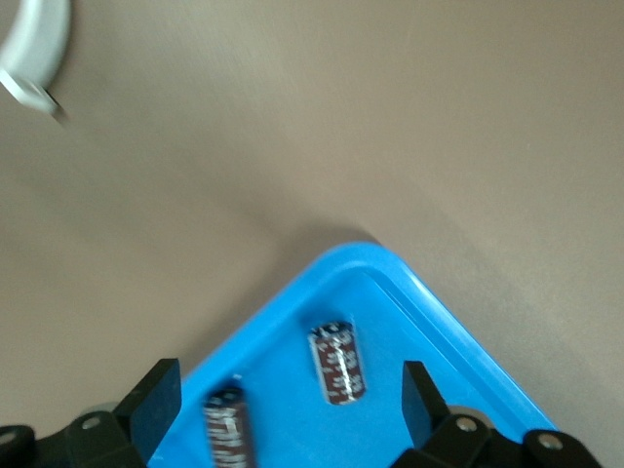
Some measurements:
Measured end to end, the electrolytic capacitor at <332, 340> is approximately 4.9 cm.
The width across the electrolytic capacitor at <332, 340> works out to 2.7 cm.
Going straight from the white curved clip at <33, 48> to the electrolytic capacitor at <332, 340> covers 26.6 cm.
